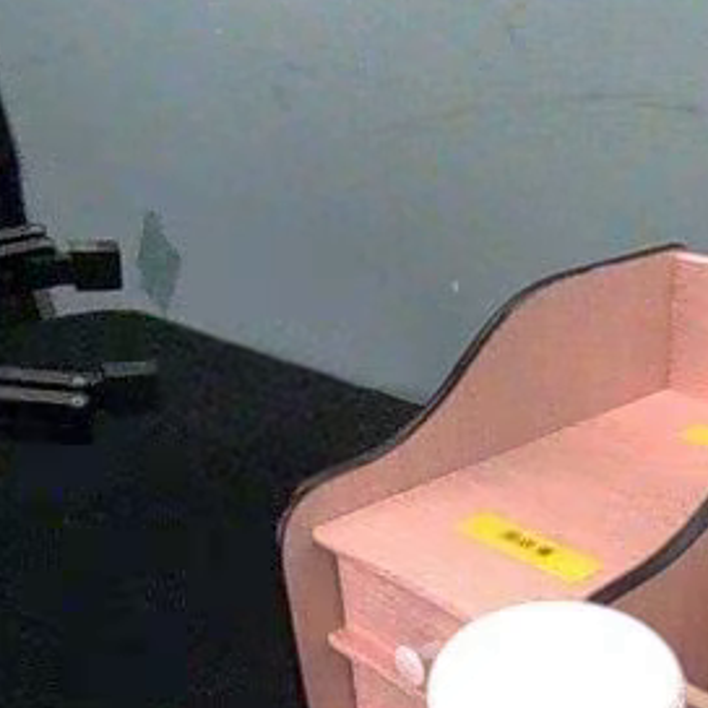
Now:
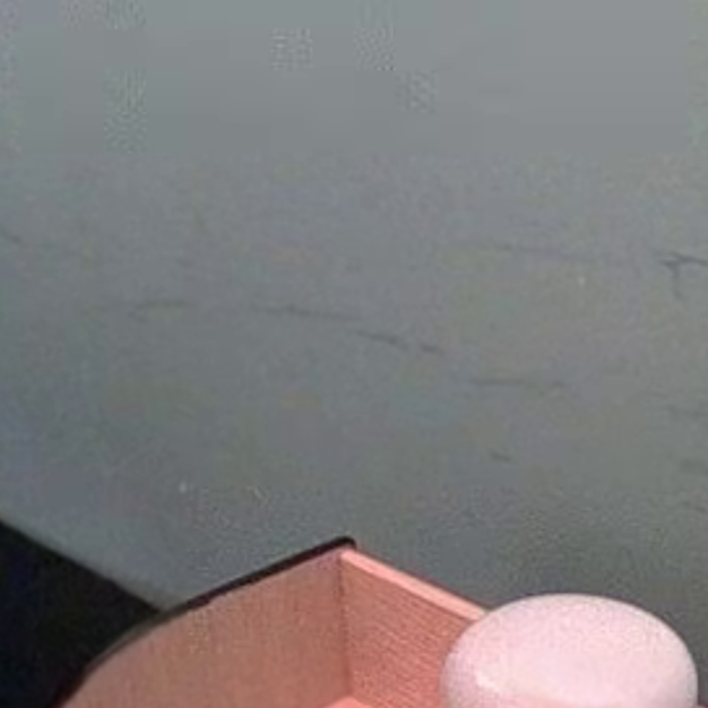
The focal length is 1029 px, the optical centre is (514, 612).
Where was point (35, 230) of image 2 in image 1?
[332, 60]
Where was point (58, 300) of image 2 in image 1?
[348, 124]
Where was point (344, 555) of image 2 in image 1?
[678, 255]
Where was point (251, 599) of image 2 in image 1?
[615, 276]
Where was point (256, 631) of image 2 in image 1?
[615, 307]
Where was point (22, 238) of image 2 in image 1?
[318, 69]
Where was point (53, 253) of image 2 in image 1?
[349, 79]
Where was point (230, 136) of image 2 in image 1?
out of view
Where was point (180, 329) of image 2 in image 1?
[474, 131]
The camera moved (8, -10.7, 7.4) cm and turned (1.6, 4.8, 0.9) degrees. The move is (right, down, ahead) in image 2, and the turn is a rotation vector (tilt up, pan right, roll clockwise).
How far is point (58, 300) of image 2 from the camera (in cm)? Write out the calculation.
Same point in image 1: (348, 124)
Lens distortion: small
With the camera's turn undone = (348, 124) rotated by (-1.6, -4.8, -0.9) degrees = (253, 154)
Disparity in x = 253 − 58 = 195 px
Pixels from centre = 253 − 514 = -261 px
Depth = (focal length × move right − pixels from centre × move ahead) ÷ disparity = (1029 × 8 − (-261) × 7.4) ÷ 195 = (8232 − (-1931.4)) ÷ 195 = 10163.4 ÷ 195 = 52.1 cm
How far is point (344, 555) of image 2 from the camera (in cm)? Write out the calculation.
Same point in image 1: (678, 255)
Lens distortion: small
With the camera's turn undone = (678, 255) rotated by (-1.6, -4.8, -0.9) degrees = (584, 288)
Disparity in y = 288 − 555 = -267 px
Pixels from centre = 288 − 612 = -324 px
Depth = (focal length × move down − pixels from centre × move ahead) ÷ disparity = (1029 × (-10.7) − (-324) × 7.4) ÷ (-267) = (-11010.3 − (-2397.6)) ÷ (-267) = -8612.7 ÷ (-267) = 32.3 cm
